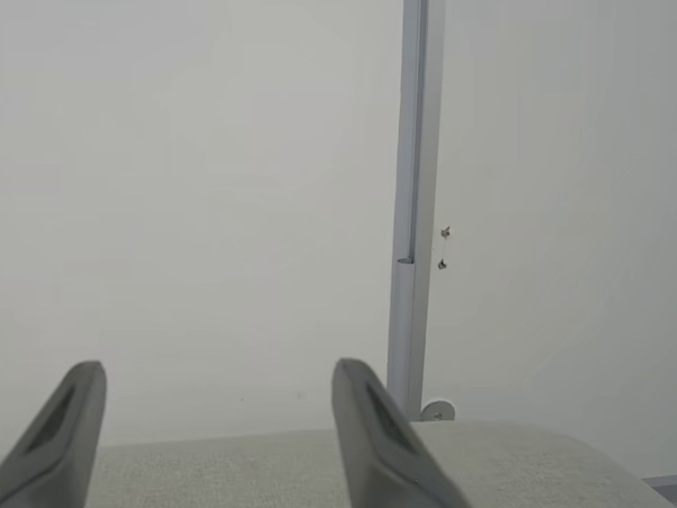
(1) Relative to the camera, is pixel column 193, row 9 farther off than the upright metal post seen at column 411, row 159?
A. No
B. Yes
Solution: A
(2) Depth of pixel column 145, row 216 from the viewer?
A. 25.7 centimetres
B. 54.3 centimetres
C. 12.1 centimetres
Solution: B
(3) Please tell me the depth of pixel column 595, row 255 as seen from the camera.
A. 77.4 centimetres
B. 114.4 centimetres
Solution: A
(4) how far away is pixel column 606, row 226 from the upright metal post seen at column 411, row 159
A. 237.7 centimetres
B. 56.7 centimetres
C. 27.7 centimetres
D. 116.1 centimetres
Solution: C
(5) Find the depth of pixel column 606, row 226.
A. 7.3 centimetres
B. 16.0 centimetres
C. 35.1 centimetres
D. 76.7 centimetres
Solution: D
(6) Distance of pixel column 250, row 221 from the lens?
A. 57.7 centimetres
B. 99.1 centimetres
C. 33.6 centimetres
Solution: A
